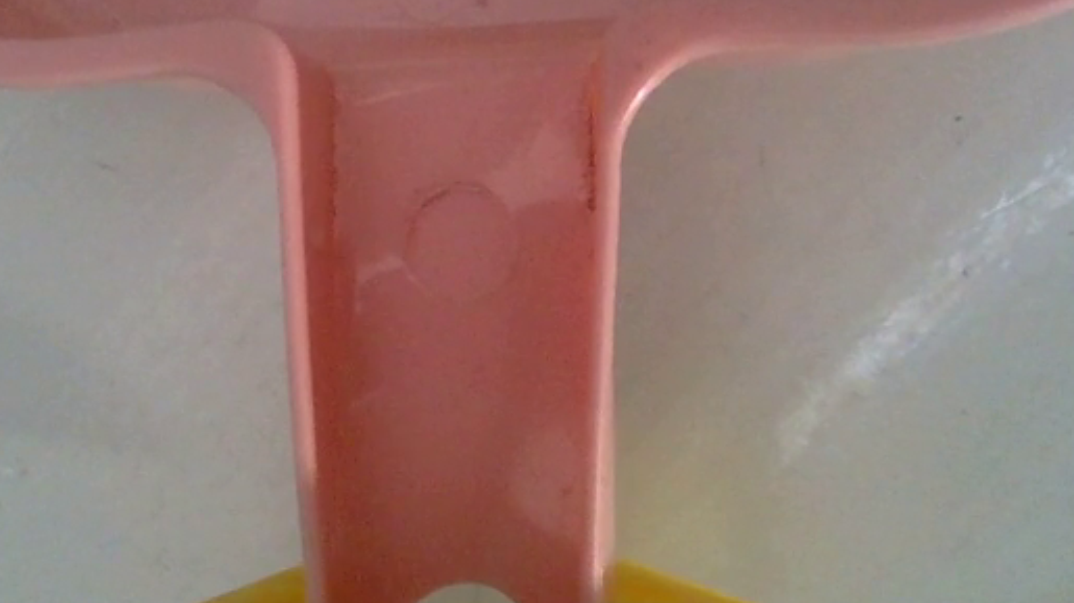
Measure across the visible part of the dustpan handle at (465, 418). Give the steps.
Actual size ≈ 2.7 cm
Endpoints: (297, 418), (609, 418)
Apparent size = 609 − 297 = 312 px
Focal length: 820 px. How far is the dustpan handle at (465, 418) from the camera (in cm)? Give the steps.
Depth = focal length × actual size / apparent size = 820 × 2.7 / 312 = 7.1 cm
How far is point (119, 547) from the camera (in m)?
0.11
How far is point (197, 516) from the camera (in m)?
0.11
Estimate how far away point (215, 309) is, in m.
0.10
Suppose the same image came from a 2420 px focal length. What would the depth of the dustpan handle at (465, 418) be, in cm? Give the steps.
Depth = focal length × actual size / apparent size = 2420 × 2.7 / 312 = 20.9 cm
